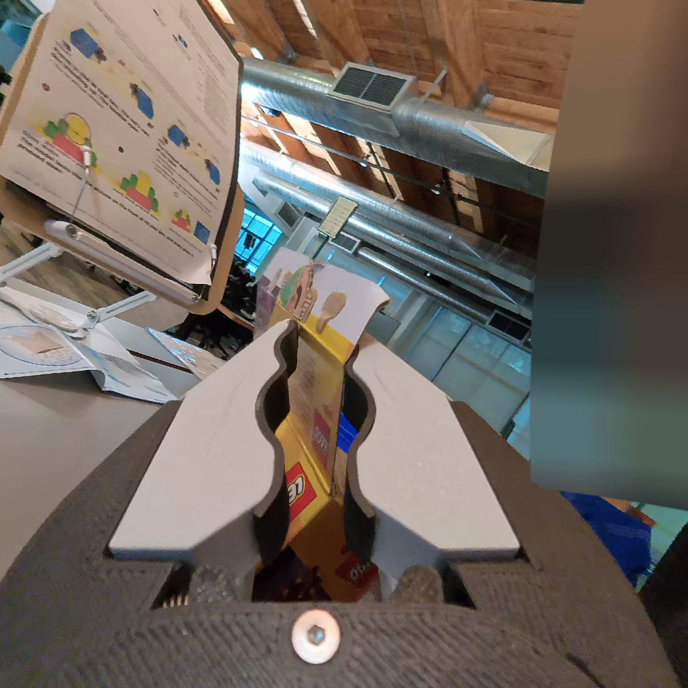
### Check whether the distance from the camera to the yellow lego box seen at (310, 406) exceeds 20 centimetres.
No

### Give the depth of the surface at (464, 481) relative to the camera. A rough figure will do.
8 centimetres

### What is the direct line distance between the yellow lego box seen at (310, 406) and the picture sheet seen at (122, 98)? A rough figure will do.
51 centimetres

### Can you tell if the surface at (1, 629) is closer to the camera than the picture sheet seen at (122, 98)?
Yes

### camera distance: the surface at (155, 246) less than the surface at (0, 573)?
No

